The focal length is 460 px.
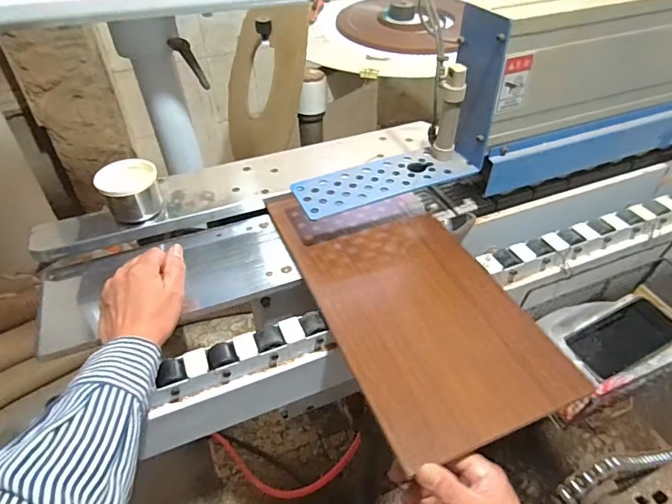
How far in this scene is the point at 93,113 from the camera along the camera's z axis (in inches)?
70.06

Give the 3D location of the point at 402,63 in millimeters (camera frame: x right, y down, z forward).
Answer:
(148, -417, 1027)

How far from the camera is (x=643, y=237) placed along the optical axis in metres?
0.629

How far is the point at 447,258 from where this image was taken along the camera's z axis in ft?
1.794

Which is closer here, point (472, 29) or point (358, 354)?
point (358, 354)

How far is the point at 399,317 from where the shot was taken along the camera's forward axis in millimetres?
482

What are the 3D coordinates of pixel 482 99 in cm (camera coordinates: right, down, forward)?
(17.3, -18.0, 54.7)

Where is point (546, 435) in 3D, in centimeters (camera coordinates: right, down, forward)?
(62.7, 54.7, 138.0)

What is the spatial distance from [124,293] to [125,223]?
0.168m

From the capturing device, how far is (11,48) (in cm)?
158.9

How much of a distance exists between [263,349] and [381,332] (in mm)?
120

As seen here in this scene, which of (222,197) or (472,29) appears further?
(222,197)

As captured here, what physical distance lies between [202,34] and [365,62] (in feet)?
4.290

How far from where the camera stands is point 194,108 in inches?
88.54

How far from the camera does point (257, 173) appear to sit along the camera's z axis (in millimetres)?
664

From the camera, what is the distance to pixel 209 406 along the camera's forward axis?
1.573ft

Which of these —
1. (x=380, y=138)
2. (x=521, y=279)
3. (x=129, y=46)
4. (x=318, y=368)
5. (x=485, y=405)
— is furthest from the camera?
(x=380, y=138)

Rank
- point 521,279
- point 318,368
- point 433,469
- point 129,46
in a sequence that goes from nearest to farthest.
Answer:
point 433,469, point 318,368, point 521,279, point 129,46

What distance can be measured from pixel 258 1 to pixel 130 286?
38.2 centimetres

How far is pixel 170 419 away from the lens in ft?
1.533

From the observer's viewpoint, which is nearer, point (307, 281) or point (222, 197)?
point (307, 281)

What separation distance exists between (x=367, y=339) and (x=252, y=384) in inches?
5.18

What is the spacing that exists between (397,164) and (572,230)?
0.788ft
